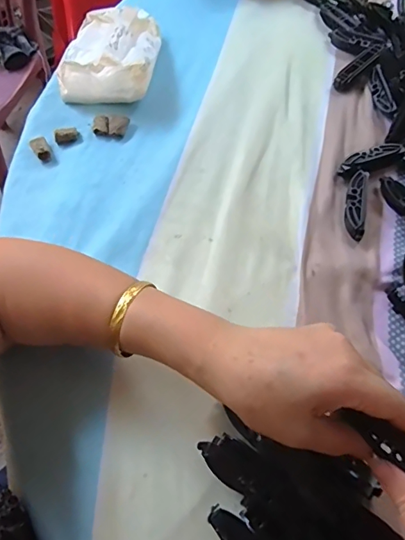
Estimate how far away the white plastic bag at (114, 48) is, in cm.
51.1
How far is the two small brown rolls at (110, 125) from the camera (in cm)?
47.5
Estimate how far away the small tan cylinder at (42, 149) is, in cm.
45.6
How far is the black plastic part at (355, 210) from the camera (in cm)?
42.4
